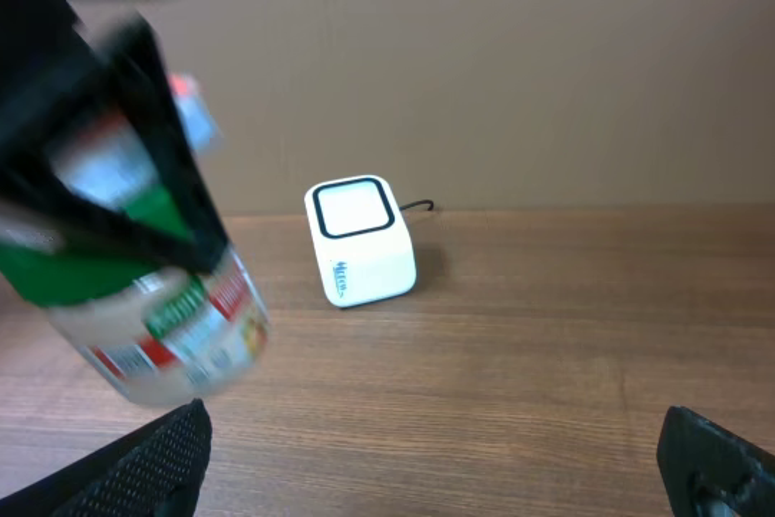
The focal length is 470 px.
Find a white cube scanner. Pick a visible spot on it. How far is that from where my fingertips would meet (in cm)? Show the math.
Where the fingertips would meet: at (433, 428), depth ≈ 9.5 cm
White cube scanner: at (360, 237), depth ≈ 43.2 cm
Forward = object depth - fingertip depth = 43.2 - 9.5 = 33.7 cm
Right of the fingertips ≈ -6.8 cm
Down from the fingertips ≈ -5.3 cm
Total distance = √(forward² + right² + down²) = √(33.7² + (-6.8)² + (-5.3)²) = 34.8 cm
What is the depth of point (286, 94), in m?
0.581
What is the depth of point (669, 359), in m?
0.346
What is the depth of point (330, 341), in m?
0.401
